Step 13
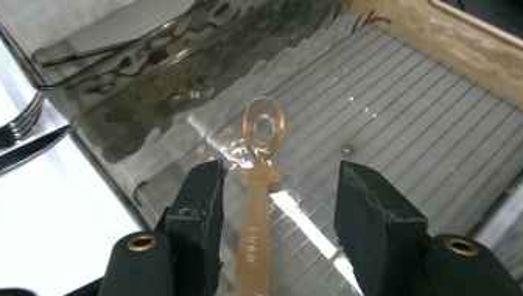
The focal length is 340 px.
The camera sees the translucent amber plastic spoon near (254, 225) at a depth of 19.3 cm.
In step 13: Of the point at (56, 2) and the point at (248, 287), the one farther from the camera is the point at (56, 2).
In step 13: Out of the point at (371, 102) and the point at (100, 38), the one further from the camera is the point at (100, 38).
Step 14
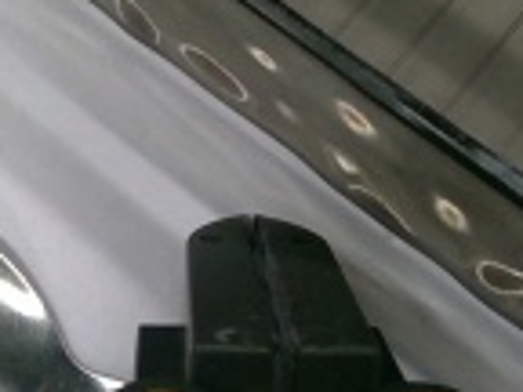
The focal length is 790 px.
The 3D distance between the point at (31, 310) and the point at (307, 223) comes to 4.2 cm.
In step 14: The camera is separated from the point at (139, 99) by 12.1 cm.
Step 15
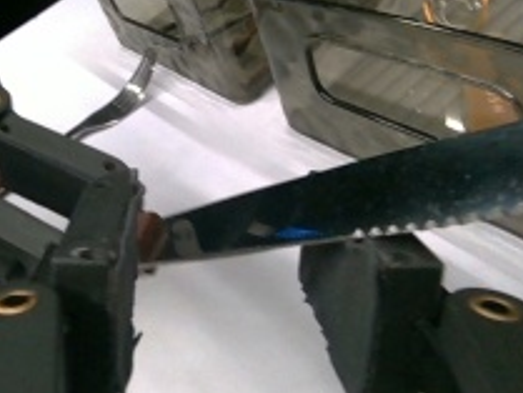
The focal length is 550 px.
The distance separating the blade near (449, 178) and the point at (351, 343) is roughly 3.0 cm.
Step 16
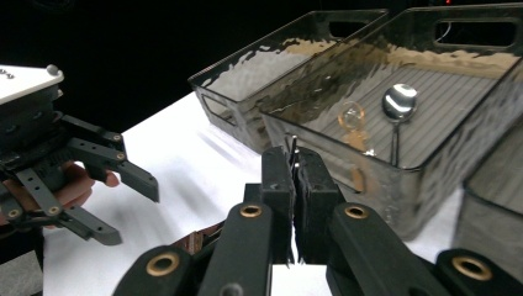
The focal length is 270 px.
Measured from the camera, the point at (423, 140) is 26.5 cm away.
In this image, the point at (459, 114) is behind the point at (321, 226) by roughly 20.4 cm.
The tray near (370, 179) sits 18.2 cm from the camera.
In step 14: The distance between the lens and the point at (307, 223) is 11.8 cm.
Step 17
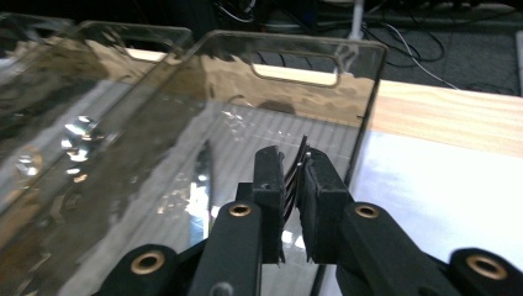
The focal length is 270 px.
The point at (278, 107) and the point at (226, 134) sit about 5.9 cm from each other.
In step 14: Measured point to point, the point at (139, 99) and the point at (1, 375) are 4.6 cm apart.
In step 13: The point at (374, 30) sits 29.3 cm from the camera.
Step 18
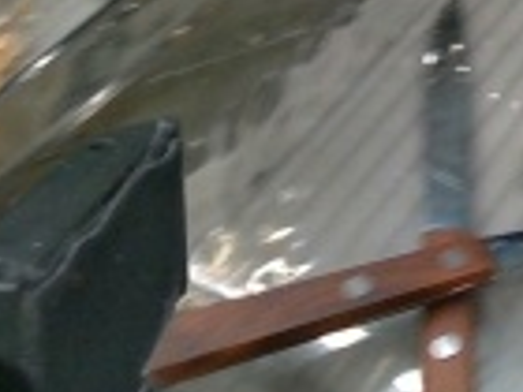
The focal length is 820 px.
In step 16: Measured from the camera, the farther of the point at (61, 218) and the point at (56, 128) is the point at (56, 128).
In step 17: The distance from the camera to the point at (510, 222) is 17.2 cm.
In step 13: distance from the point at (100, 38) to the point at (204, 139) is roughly 15.4 cm
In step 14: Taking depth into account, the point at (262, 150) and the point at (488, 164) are 4.0 cm apart.
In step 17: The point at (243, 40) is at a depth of 23.9 cm.
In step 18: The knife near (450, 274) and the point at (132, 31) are 10.9 cm apart.
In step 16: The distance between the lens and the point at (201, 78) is 40.2 cm.
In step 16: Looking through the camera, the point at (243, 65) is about 43.7 cm away.
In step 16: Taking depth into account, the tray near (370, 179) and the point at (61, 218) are 22.0 cm apart.
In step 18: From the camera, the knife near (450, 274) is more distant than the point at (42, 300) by 15.3 cm.
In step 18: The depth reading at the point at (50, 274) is 6.8 cm.
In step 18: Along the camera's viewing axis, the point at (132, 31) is 22.6 cm out.
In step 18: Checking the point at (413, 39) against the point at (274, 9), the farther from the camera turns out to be the point at (413, 39).
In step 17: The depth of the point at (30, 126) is 30.0 cm.
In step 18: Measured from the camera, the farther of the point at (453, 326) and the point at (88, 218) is the point at (453, 326).
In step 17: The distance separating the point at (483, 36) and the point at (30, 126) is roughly 179.8 cm.
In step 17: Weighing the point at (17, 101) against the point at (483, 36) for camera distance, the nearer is the point at (17, 101).
